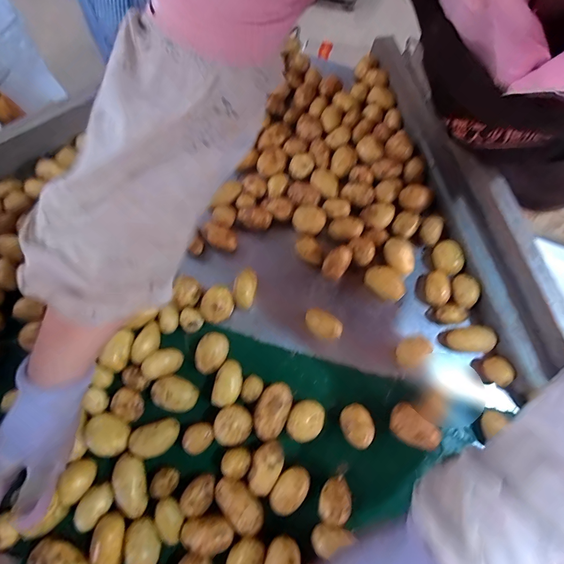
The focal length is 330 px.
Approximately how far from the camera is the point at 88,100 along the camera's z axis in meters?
0.50

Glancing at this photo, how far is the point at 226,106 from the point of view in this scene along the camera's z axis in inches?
8.60

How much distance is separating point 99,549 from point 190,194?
382 millimetres

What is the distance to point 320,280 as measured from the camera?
498mm

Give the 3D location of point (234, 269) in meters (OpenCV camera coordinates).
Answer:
(-0.070, -0.018, 0.488)

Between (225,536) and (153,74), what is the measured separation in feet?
1.39

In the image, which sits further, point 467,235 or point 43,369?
point 467,235

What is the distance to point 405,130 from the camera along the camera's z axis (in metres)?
0.57

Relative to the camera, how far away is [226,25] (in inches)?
7.50

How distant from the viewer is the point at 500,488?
251 millimetres

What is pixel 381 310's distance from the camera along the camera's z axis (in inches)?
18.95

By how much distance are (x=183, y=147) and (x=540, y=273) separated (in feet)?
1.51

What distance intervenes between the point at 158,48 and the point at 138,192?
0.09 m

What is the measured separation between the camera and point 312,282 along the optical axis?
498mm

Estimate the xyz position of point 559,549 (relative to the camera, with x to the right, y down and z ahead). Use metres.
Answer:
(0.189, 0.182, 0.226)

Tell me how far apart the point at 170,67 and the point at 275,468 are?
0.39 metres

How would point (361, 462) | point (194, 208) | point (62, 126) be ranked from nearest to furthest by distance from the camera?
point (194, 208), point (361, 462), point (62, 126)

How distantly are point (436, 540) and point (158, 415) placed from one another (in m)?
0.31

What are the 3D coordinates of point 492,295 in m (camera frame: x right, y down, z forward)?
(0.294, 0.019, 0.464)

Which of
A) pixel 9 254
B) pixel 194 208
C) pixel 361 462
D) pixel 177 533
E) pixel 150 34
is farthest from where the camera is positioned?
pixel 9 254

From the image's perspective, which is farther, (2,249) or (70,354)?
(2,249)

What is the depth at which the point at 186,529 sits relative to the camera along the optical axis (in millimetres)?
362

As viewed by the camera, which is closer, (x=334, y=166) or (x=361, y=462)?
(x=361, y=462)
